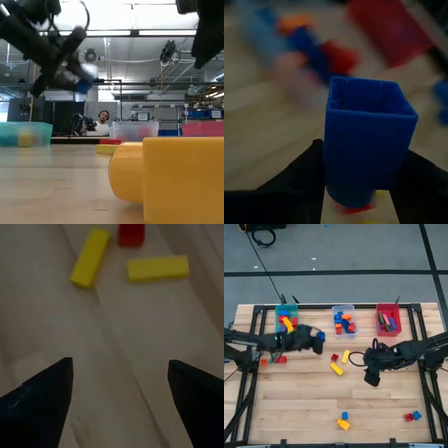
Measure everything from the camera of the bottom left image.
[request] distance gripper fingertips→the small red cube at column 131, row 229?
[reply] 20.4 centimeters.
